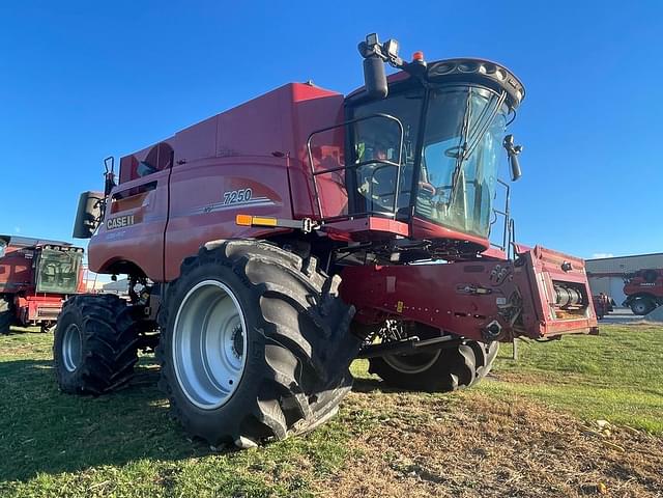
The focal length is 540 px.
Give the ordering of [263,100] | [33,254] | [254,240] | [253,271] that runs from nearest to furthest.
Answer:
[253,271] < [254,240] < [263,100] < [33,254]

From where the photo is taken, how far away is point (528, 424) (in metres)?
4.44

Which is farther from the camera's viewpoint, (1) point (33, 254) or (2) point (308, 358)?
(1) point (33, 254)

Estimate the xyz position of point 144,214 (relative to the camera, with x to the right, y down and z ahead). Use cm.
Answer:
(-241, -45, 701)

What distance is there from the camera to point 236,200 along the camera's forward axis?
219 inches

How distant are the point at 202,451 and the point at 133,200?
440cm

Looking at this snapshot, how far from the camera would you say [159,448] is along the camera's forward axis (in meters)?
4.10

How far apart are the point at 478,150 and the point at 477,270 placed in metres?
1.52

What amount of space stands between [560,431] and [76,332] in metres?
5.78

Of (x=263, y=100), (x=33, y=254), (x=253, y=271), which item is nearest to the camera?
(x=253, y=271)

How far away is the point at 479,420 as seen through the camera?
4.62 meters

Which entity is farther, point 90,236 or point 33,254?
point 33,254

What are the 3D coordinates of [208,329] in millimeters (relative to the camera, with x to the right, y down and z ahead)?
(-1079, 706, 4770)

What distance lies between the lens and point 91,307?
6723 millimetres

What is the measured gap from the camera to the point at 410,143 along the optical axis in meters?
5.06

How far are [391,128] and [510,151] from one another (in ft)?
5.23

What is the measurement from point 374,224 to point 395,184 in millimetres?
803

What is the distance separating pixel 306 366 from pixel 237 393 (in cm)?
51

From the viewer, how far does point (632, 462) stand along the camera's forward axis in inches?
142

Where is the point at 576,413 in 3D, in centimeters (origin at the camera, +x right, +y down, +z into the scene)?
(222, 149, 491)

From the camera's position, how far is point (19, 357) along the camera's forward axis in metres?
10.4

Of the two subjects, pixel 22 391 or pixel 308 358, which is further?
pixel 22 391

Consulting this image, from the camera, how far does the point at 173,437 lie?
4.38 m
